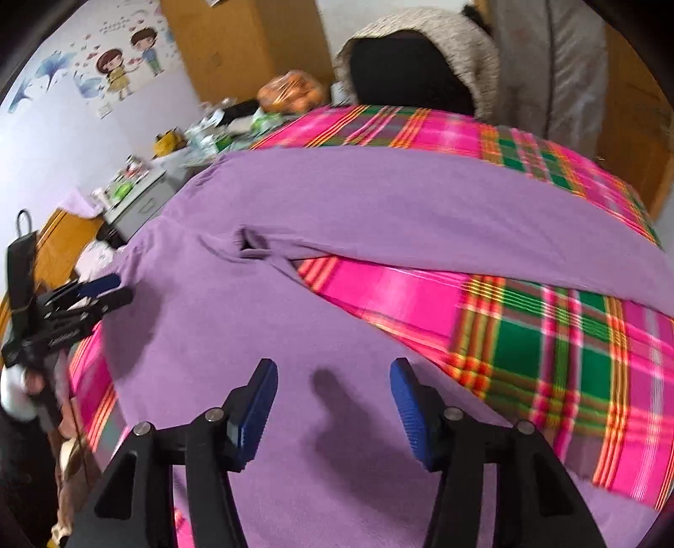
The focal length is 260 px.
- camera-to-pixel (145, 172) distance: 109.2 cm
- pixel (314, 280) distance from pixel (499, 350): 14.6 cm
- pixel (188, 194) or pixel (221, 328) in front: pixel (221, 328)
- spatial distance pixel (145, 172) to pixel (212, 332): 156.6 cm
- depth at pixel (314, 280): 20.4 cm
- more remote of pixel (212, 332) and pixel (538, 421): pixel (212, 332)
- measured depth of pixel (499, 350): 14.1 cm
